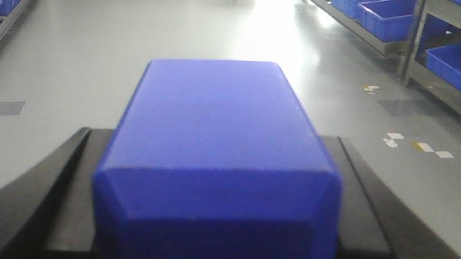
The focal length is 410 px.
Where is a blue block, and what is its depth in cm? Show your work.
Position in the image: (215, 180)
Edge pixels: (94, 174), (338, 174)
Apparent span = 338 - 94 = 244 px
Real span ≈ 4.2 cm
Distance from the camera = focal length · real span / apparent span = 410 · 4.2 / 244 = 7.1 cm
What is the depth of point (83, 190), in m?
0.087
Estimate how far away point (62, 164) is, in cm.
9.0
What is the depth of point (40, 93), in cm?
217.0
